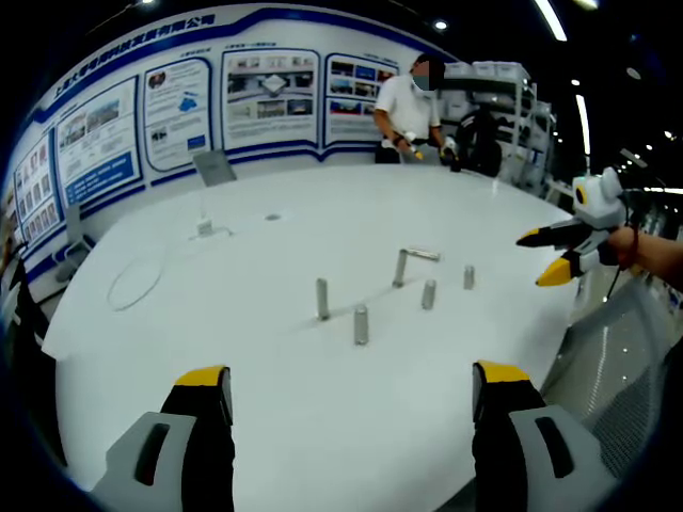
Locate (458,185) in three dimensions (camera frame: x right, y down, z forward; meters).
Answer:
(0.545, -0.375, 0.971)

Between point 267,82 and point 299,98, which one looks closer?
point 267,82

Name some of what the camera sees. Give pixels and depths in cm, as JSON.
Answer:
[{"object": "person", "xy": [411, 107], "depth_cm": 130.0}]

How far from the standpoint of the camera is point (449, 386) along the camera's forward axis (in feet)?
0.627

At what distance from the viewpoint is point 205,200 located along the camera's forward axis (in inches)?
27.86

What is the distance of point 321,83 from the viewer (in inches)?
69.38

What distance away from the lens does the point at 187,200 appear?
73.2cm

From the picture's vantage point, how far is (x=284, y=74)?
1.536 metres

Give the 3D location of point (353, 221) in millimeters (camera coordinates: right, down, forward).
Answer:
(15, -94, 528)

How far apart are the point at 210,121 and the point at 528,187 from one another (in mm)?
3667

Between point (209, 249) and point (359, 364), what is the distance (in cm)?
37.8

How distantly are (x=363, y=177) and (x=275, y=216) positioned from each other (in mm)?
530

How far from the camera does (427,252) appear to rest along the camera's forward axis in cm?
40.8

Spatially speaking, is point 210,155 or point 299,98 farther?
point 299,98

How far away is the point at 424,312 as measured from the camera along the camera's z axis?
0.937 feet

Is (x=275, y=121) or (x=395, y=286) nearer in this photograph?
(x=395, y=286)

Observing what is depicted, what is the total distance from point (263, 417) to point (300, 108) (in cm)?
238.2

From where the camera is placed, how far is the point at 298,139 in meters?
2.013
